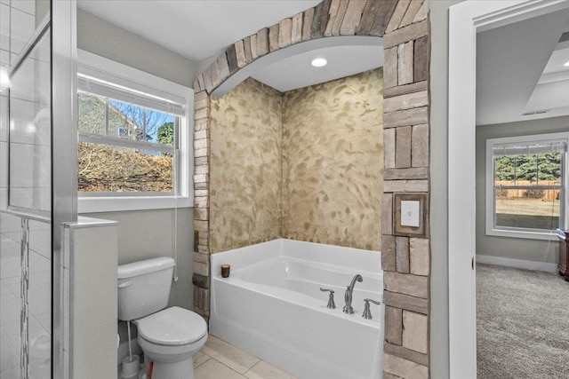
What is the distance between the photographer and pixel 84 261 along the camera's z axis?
0.98 metres

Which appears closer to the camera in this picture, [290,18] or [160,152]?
[290,18]

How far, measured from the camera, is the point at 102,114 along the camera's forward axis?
2088 millimetres

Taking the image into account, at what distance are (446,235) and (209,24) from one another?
6.74ft

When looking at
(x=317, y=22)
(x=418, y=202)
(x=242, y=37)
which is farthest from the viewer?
(x=242, y=37)

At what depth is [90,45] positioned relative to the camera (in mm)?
1931

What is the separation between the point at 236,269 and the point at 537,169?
16.4 feet

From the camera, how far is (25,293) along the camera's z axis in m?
1.17

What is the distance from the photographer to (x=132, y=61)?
2.16 metres

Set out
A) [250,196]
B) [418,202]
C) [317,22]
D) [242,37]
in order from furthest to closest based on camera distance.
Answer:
[250,196]
[242,37]
[317,22]
[418,202]

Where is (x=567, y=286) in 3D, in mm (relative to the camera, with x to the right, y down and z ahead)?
(3730, 1276, 3734)

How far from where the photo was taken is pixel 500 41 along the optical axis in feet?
6.91

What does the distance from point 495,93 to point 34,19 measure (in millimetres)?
4225

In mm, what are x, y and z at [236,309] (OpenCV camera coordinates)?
(-392, 988, 2334)

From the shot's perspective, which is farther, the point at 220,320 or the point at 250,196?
the point at 250,196

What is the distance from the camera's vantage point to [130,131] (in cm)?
225

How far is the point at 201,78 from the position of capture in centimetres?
252

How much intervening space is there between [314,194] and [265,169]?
0.63 meters

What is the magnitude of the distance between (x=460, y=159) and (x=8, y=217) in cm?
210

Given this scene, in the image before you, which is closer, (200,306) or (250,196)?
(200,306)

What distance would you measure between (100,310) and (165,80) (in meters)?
1.92

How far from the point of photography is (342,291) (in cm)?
278

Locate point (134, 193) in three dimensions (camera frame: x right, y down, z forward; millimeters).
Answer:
(-1188, 35, 2248)
